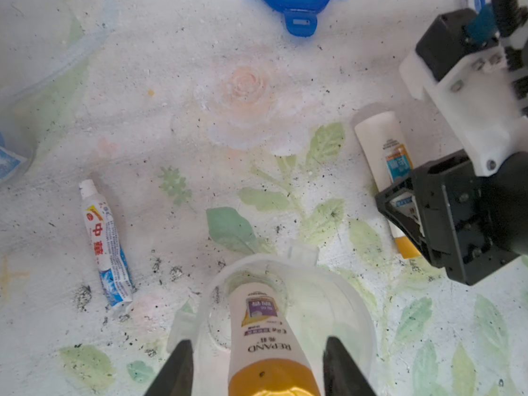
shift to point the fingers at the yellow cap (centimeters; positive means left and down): -0.5, 4.6
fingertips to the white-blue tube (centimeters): 18.7
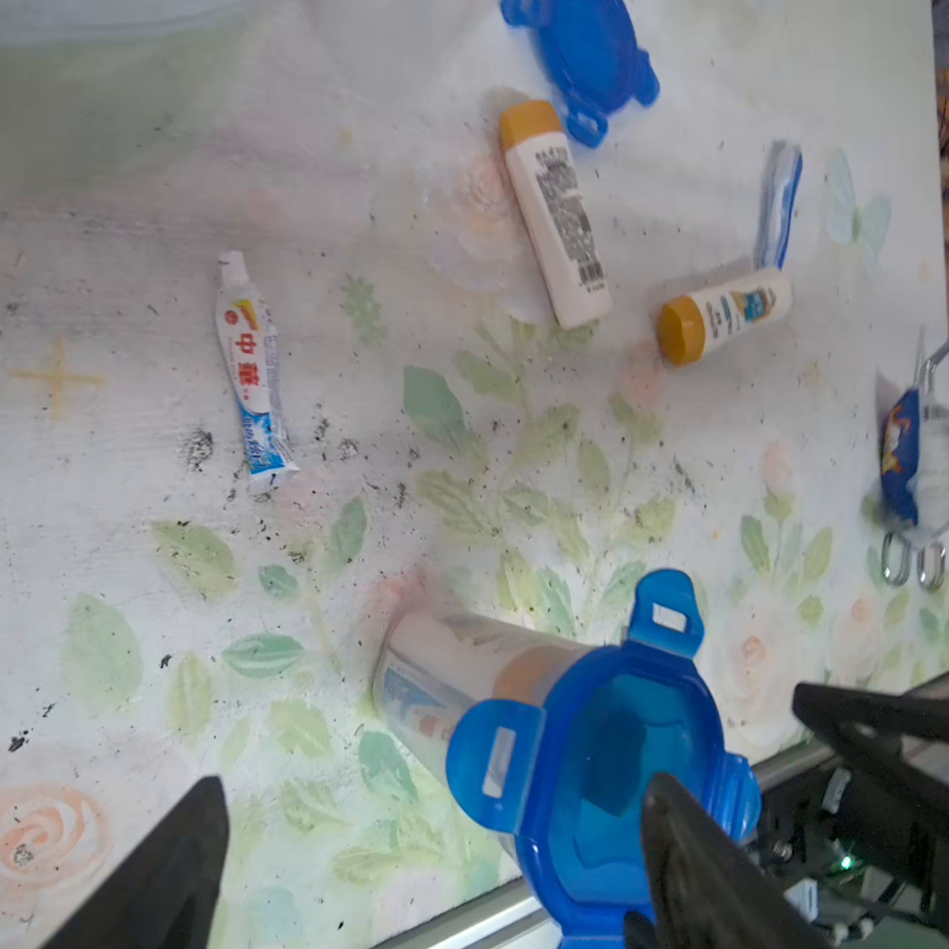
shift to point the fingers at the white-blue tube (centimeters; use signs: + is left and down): 8.3, -1.9
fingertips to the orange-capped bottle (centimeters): 31.1
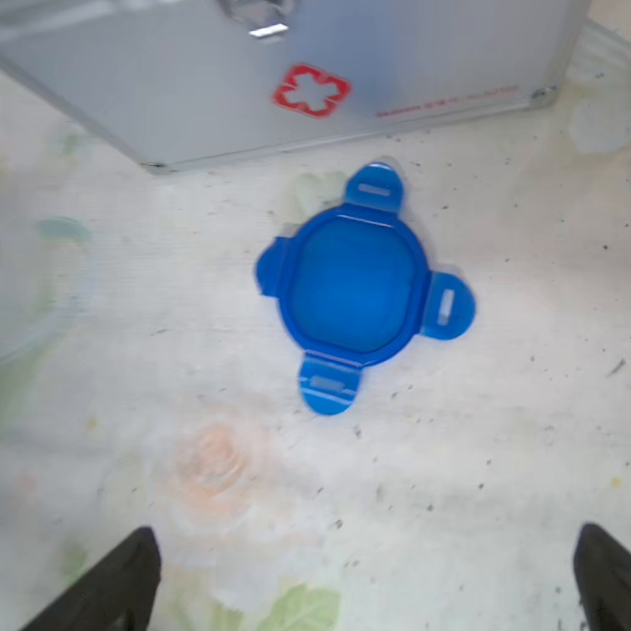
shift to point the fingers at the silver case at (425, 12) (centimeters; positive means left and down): -2.3, -11.1
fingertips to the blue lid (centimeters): 15.3
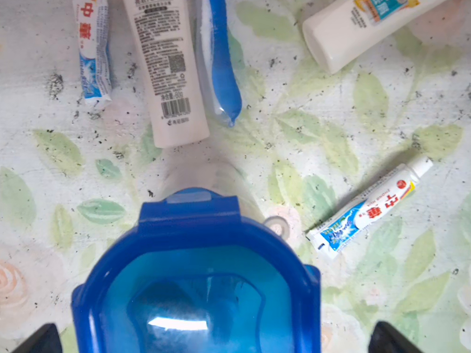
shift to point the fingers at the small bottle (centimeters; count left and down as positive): 3.7, -6.2
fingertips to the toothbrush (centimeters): 17.8
